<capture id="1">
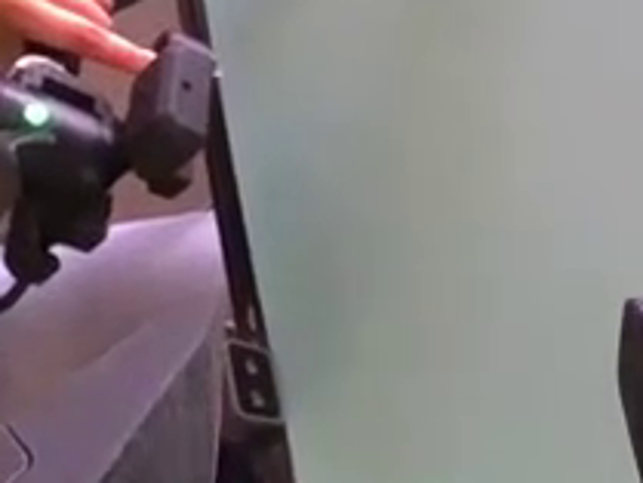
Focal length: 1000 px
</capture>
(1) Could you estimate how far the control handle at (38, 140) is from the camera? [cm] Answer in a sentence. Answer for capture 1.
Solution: From the lens, the control handle at (38, 140) is about 41 centimetres away.
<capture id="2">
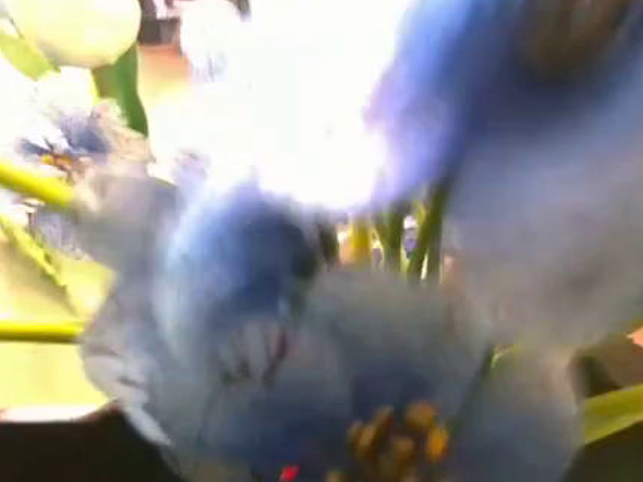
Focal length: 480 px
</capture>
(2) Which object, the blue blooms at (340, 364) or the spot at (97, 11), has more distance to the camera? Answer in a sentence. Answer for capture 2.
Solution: Looking at the blue blooms at (340, 364) and the spot at (97, 11), the one further back is the spot at (97, 11).
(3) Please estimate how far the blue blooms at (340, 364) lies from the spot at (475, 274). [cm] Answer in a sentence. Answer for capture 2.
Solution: A straight line from the blue blooms at (340, 364) to the spot at (475, 274) would be 2 centimetres long.
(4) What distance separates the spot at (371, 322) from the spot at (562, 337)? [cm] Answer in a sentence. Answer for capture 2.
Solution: The segment joining the spot at (371, 322) and the spot at (562, 337) has a length of 3 centimetres.
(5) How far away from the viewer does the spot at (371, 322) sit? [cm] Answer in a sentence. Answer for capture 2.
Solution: The camera's distance to the spot at (371, 322) comes out to 6 centimetres.
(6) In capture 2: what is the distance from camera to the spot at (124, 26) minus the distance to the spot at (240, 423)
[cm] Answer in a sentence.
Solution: Compared with the spot at (240, 423), the spot at (124, 26) is farther from the lens by 9 centimetres.
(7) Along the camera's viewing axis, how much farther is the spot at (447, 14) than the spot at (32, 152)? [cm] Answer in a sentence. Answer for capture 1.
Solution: The depth gap between the spot at (32, 152) and the farther spot at (447, 14) is 18 centimetres.
